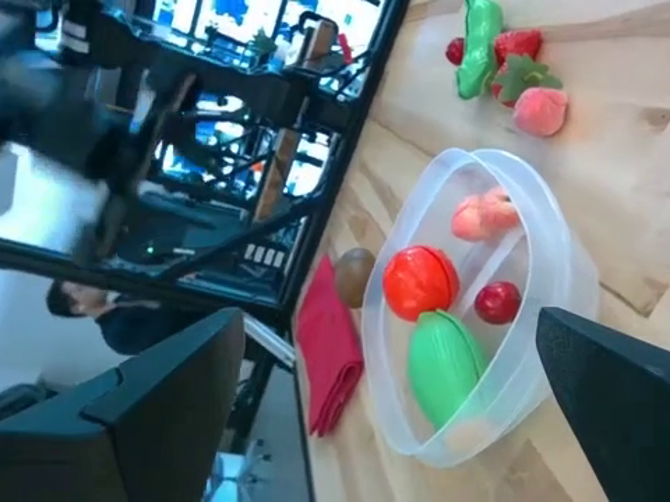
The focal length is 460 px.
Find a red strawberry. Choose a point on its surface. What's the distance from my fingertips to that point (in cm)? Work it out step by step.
Where the fingertips would meet: pixel (405, 325), depth ≈ 10.9 cm
Red strawberry: pixel (512, 42), depth ≈ 32.0 cm
Forward = object depth - fingertip depth = 32.0 - 10.9 = 21.1 cm
Right of the fingertips ≈ 9.6 cm
Down from the fingertips ≈ -16.3 cm
Distance = √(forward² + right² + down²) = √(21.1² + 9.6² + (-16.3)²) = 28.3 cm
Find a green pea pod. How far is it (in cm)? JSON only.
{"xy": [476, 70], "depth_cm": 35.6}
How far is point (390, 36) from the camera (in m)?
0.676
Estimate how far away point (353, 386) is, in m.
0.474
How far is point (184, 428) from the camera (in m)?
0.076
